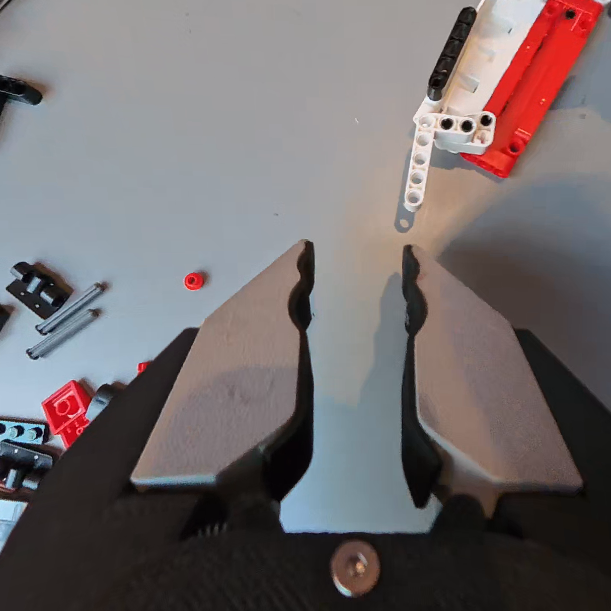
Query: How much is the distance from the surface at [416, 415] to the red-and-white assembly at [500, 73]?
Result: That's roughly 6.6 in.
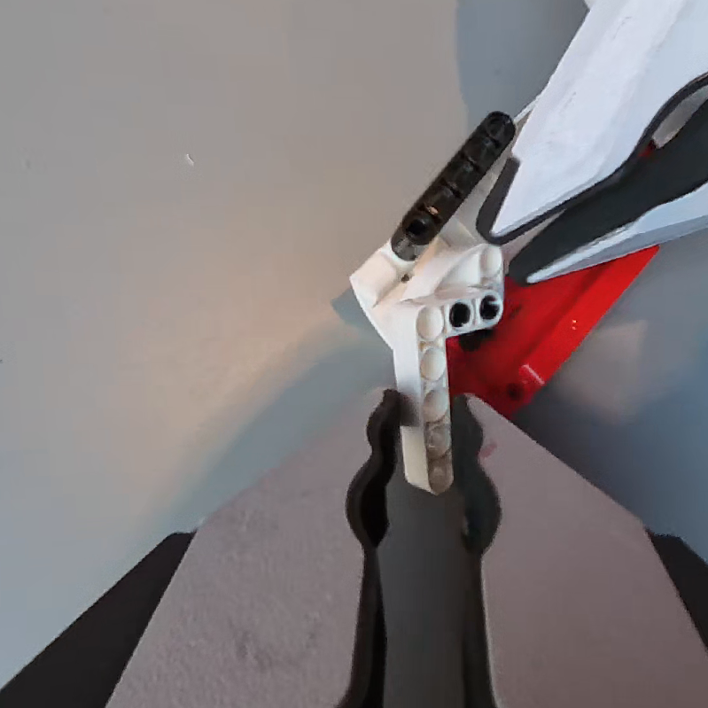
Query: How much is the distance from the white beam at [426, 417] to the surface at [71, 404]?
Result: That's roughly 2.7 in.
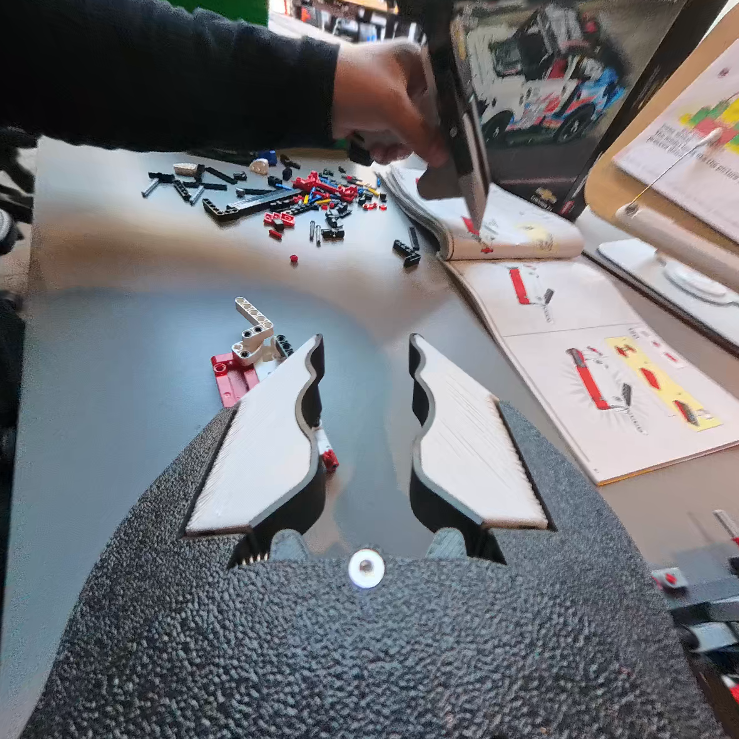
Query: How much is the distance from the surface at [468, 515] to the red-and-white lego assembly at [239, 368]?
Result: That's roughly 7.3 in.
